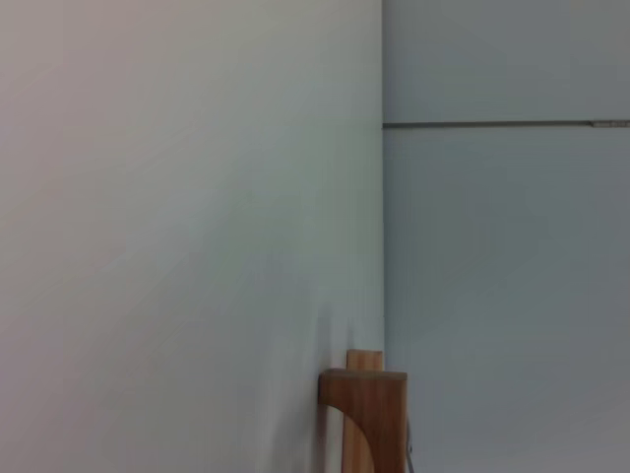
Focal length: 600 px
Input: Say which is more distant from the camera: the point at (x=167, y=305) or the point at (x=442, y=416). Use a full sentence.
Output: Ranking the point at (x=167, y=305) and the point at (x=442, y=416) by depth, the farther comes out as the point at (x=442, y=416).
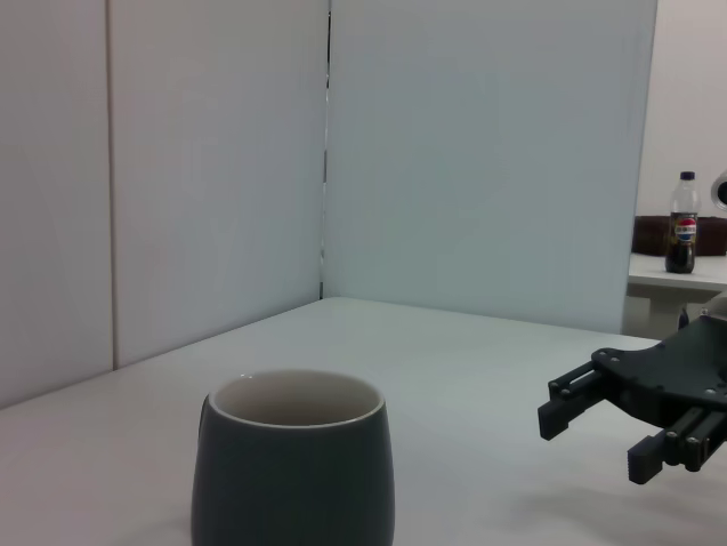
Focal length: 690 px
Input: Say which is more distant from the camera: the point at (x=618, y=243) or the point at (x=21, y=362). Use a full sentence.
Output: Ranking the point at (x=618, y=243) and the point at (x=21, y=362) by depth, the farther comes out as the point at (x=618, y=243).
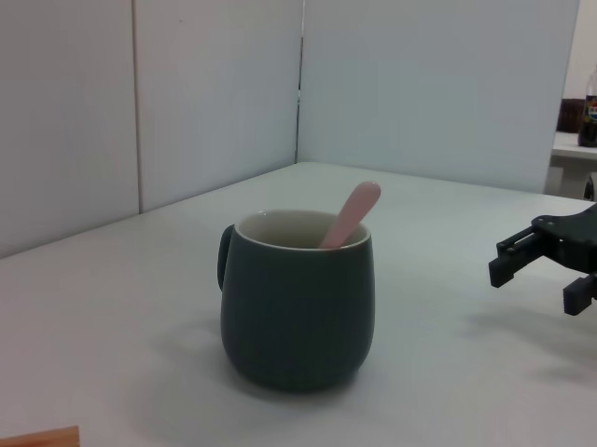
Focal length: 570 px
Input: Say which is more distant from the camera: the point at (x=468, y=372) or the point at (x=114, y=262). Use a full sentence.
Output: Ranking the point at (x=468, y=372) and the point at (x=114, y=262) by depth, the farther comes out as the point at (x=114, y=262).
